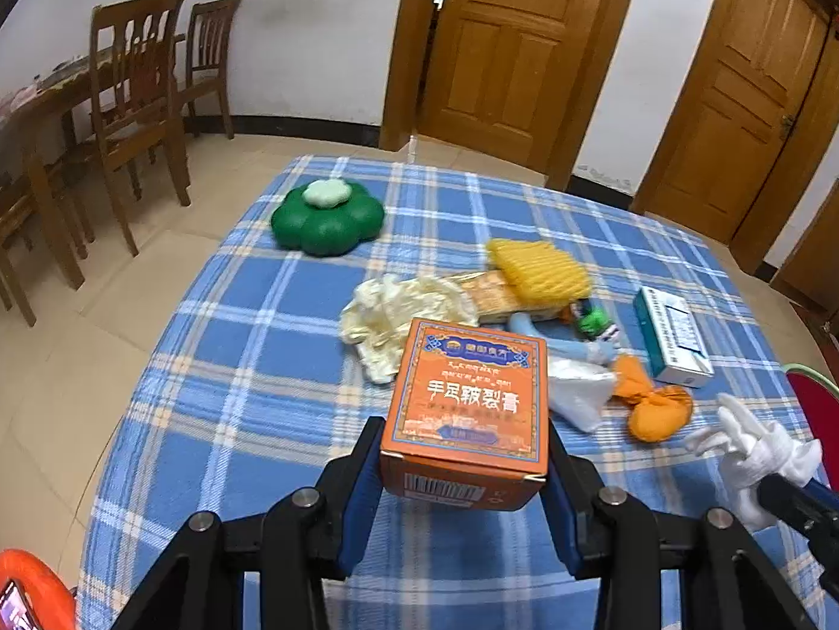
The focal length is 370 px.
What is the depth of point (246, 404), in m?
0.174
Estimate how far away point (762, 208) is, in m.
1.604
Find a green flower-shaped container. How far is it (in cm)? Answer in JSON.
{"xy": [302, 227], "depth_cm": 25.2}
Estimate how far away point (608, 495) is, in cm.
7.5
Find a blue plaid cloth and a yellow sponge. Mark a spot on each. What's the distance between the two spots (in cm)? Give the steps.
Blue plaid cloth: pixel (460, 611), depth ~ 12.9 cm
Yellow sponge: pixel (543, 276), depth ~ 22.3 cm
Difference across the image ~ 16.5 cm
Depth difference = 22.3 - 12.9 = 9.4 cm
Straight-line distance = sqrt(difference across the image**2 + depth difference**2) = sqrt(16.5**2 + 9.4**2) = 19.0 cm
